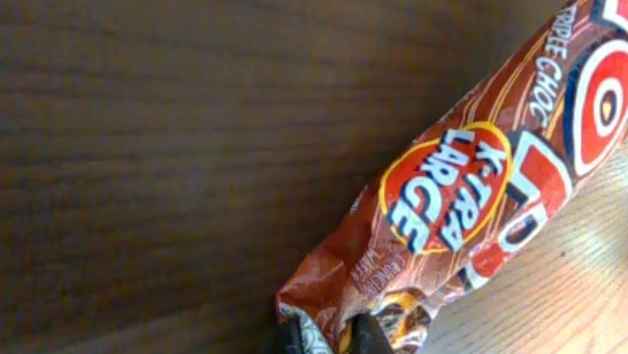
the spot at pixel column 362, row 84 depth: 10 cm
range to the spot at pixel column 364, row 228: 10 cm
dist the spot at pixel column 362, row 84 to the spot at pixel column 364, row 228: 3 cm
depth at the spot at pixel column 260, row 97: 8 cm
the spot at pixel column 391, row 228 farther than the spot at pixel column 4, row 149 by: 4 cm
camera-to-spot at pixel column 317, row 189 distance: 10 cm
